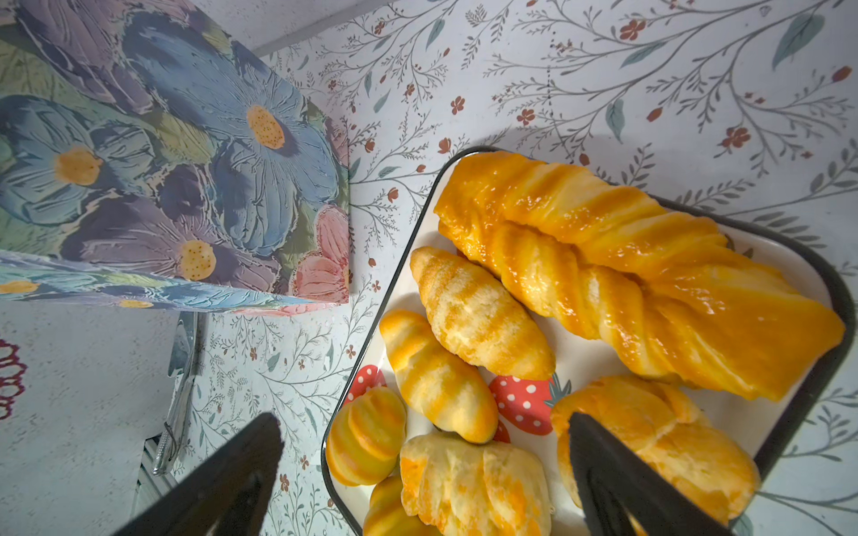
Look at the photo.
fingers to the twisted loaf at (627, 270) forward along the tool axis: 10.0 cm.
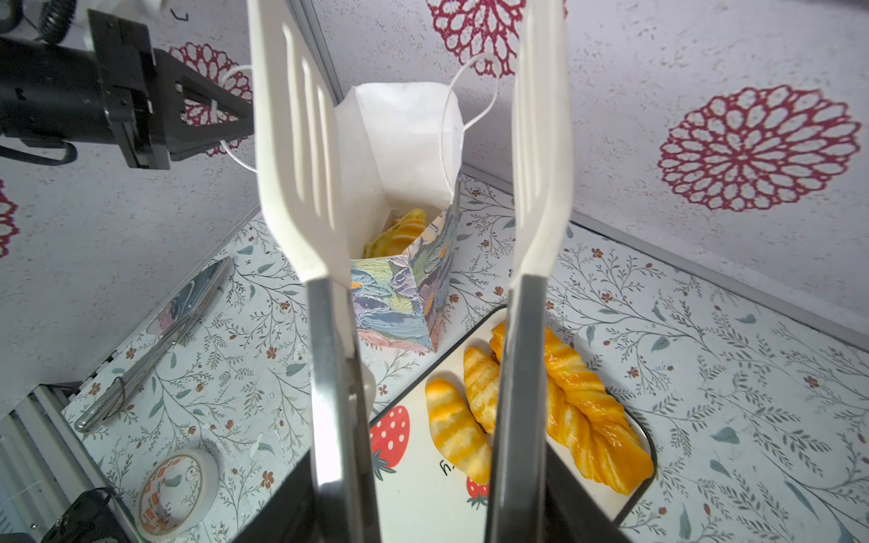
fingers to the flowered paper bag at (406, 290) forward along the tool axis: 18.8 cm.
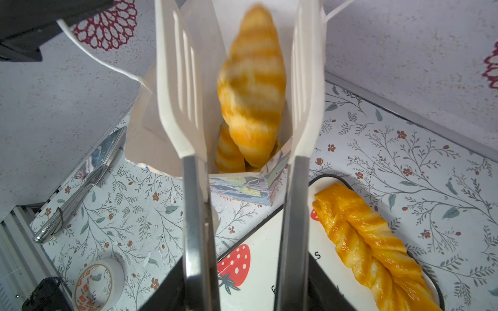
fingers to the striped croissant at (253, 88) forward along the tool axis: 11.4 cm.
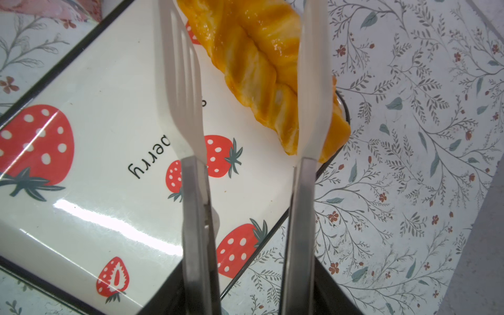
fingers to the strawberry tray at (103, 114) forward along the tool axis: 11.0 cm.
